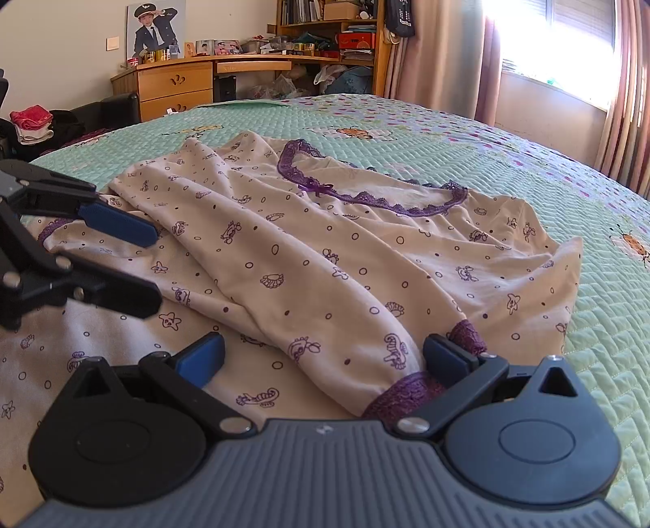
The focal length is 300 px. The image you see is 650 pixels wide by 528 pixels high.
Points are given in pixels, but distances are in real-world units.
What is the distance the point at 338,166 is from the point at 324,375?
26.4 cm

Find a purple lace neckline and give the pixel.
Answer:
(366, 195)

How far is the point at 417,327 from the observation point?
0.148 m

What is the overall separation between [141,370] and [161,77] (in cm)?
153.8

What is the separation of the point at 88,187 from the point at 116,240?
0.162 ft

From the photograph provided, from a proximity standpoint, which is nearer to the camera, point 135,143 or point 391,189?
point 391,189

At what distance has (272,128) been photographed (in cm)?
51.4

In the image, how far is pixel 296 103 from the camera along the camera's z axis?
945 millimetres

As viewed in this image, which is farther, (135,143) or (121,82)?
(121,82)

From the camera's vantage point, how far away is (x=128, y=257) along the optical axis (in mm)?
175

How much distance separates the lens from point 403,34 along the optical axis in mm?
1604

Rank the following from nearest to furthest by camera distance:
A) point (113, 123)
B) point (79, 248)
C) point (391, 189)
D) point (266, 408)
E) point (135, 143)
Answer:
1. point (266, 408)
2. point (79, 248)
3. point (391, 189)
4. point (135, 143)
5. point (113, 123)

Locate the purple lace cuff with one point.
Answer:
(467,335)

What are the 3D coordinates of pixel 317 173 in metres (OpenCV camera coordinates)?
(-0.009, -0.095, 0.301)

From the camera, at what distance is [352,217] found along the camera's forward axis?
0.212 meters

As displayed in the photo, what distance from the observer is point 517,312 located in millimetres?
147

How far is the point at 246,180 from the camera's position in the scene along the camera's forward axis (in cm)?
26.9

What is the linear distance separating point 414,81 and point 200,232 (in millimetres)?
2183

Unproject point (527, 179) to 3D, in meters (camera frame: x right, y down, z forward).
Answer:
(0.365, -0.155, 0.445)
